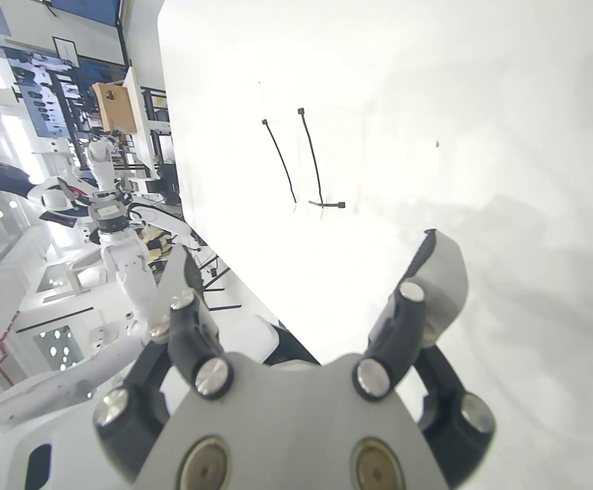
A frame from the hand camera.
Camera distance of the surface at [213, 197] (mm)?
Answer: 510 mm or so.
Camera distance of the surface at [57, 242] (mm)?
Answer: 4467 mm or so.
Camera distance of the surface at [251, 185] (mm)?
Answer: 355 mm or so.
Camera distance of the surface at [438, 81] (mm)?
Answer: 140 mm or so.
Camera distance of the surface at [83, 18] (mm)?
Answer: 3388 mm or so.
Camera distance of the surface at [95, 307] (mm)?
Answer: 4516 mm or so.
